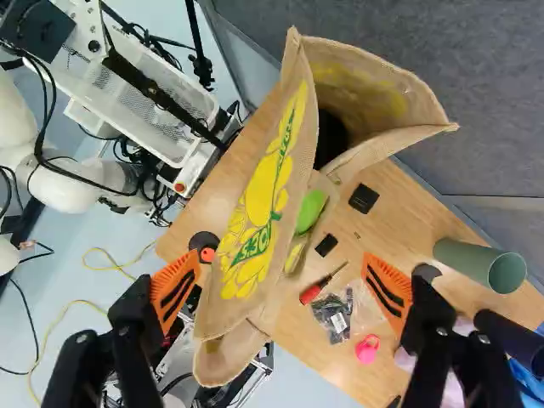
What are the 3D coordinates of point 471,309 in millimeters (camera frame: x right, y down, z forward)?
(556, 282, 576)

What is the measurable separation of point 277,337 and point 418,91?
64.3cm

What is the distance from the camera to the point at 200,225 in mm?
563

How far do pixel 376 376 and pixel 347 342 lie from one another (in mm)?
146

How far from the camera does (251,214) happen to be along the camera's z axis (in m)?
0.439

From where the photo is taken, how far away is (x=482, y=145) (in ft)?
1.150

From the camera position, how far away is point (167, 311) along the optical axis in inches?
3.98

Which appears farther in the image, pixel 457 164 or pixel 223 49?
pixel 223 49

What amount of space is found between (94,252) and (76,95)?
3.749 ft

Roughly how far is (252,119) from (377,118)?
0.311m

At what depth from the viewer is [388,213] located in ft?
1.816

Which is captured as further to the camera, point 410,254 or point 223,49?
point 223,49

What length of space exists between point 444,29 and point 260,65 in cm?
54.2

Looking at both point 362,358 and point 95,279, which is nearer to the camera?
point 362,358

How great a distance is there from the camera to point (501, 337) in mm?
494

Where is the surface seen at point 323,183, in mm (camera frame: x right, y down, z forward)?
(57, -37, 260)

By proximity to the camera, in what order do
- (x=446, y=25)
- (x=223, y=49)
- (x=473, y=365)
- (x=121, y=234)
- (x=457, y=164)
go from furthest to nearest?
(x=121, y=234) > (x=223, y=49) > (x=457, y=164) > (x=446, y=25) > (x=473, y=365)

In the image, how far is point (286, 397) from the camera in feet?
4.430

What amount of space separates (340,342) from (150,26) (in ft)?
5.690

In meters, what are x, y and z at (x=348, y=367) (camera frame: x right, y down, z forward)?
(0.206, 0.462, 0.601)

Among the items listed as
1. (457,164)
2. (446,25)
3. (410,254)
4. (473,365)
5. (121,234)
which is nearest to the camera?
(473,365)

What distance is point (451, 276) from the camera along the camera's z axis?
0.568 m

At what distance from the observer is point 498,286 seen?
0.415 metres
